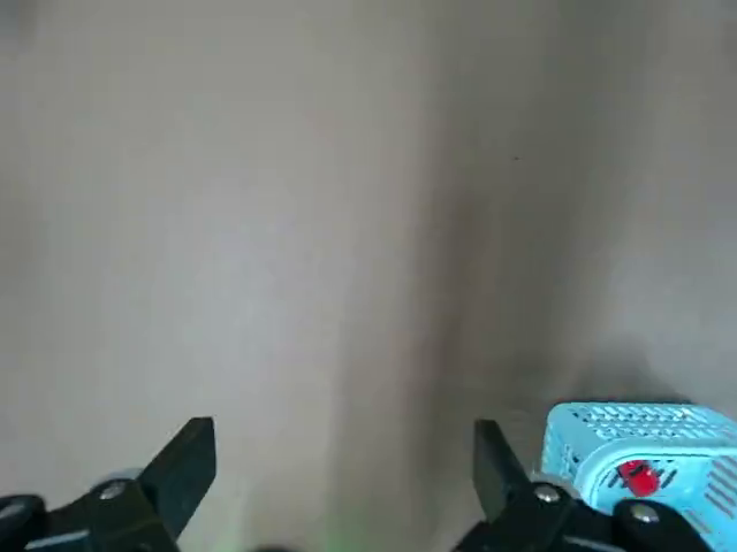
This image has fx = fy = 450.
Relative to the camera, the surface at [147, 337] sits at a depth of 62.6 cm.
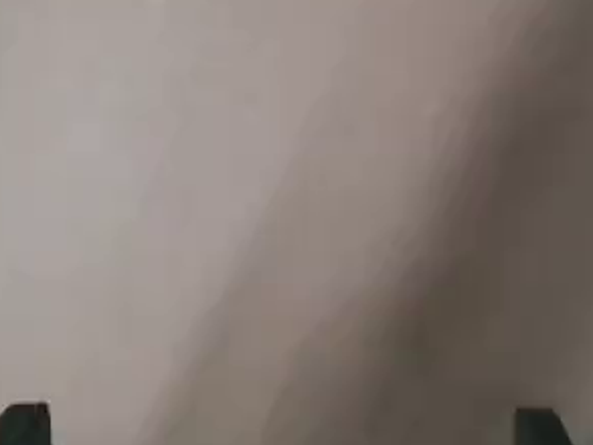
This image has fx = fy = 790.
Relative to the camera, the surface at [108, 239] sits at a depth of 64.2 cm.
